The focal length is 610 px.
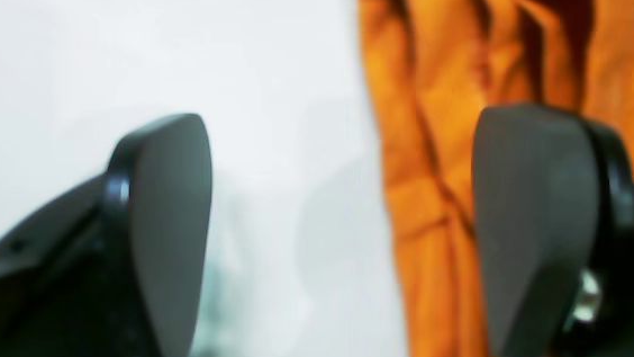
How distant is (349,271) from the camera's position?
165mm

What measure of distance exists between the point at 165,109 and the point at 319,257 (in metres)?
0.054

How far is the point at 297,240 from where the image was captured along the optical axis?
0.161m

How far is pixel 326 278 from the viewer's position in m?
0.163

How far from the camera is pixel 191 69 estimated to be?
0.503 ft

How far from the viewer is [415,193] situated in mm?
163

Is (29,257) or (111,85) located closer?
(29,257)

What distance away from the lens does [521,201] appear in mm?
88

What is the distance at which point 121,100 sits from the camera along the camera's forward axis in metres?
0.149

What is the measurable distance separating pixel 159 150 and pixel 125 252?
1.7cm

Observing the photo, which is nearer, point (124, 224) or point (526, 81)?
point (124, 224)

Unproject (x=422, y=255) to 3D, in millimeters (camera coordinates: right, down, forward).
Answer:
(29, 21, 163)

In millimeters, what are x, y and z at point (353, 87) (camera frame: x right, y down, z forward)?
(10, -25, 166)

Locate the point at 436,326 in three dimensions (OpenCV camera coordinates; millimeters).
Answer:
(33, 40, 164)

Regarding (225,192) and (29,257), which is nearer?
(29,257)

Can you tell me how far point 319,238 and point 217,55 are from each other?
54 mm

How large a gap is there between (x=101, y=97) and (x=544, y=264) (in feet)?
0.362

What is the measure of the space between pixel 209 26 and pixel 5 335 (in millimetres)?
101

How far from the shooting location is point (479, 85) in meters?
0.160

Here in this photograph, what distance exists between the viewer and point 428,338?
0.538 ft
